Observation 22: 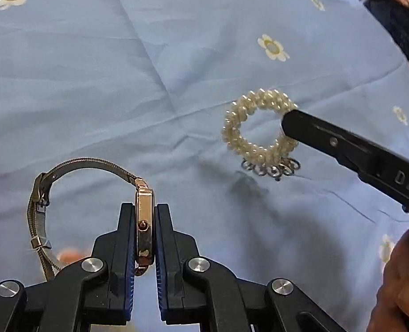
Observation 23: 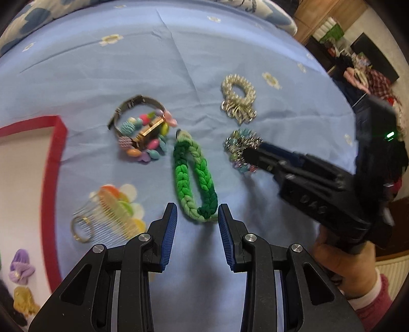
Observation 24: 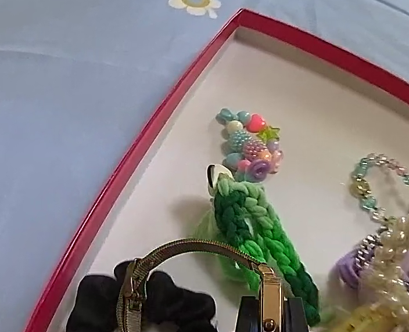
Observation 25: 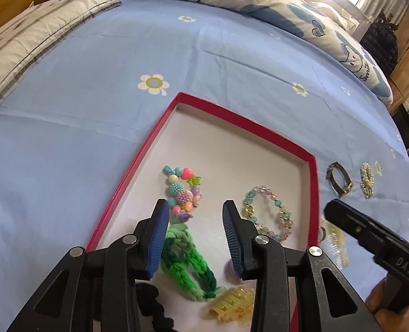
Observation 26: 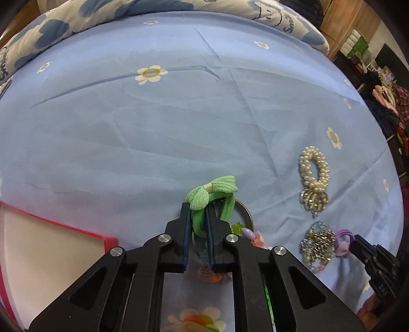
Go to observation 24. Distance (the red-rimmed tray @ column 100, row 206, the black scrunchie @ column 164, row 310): 0.052 m
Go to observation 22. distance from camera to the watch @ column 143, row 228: 0.103 m
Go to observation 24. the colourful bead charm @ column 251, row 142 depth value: 0.206 m
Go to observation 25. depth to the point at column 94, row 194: 0.156 m
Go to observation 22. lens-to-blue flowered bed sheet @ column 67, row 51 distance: 0.209 m
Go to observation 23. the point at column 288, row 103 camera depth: 0.251 m
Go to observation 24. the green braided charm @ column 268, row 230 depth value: 0.162 m
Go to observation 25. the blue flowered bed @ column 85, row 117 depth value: 0.189 m
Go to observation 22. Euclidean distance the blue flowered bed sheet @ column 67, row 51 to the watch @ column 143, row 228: 0.194 m
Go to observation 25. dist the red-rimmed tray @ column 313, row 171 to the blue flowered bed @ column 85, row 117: 0.310 m
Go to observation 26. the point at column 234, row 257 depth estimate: 0.067 m
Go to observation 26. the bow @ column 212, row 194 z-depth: 0.120 m
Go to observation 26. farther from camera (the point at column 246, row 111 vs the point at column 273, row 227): The point at column 246, row 111
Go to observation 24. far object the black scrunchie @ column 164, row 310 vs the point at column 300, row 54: The point at column 300, row 54
